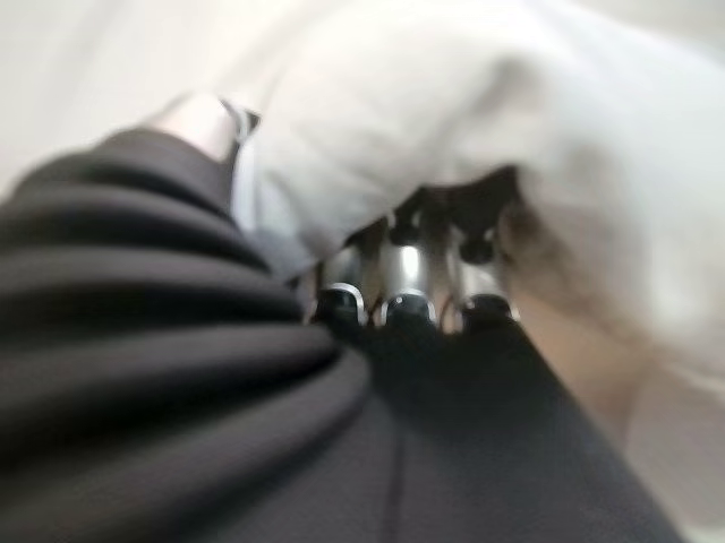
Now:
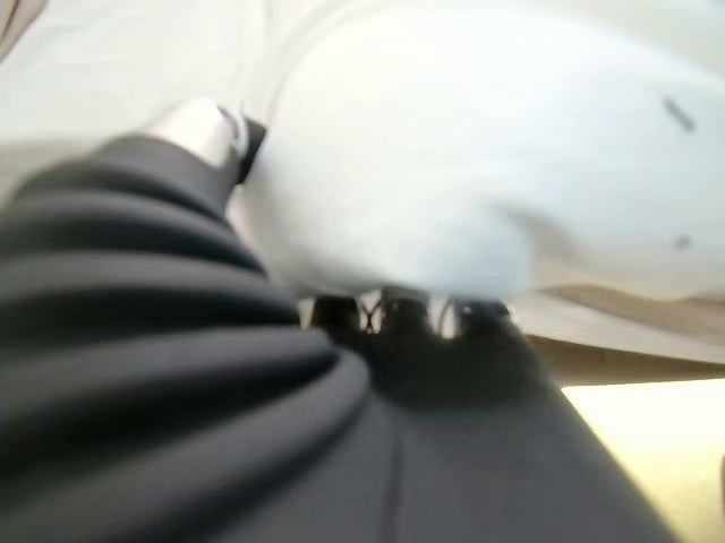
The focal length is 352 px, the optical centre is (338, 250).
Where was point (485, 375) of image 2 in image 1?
on the gripper
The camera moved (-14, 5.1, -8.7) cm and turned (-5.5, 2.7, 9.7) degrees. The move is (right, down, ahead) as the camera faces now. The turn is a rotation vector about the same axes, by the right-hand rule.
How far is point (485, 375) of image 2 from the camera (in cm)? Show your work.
In image 1: it moves with the camera, so can't triangulate
Depth by eye ≈ 7.5 cm
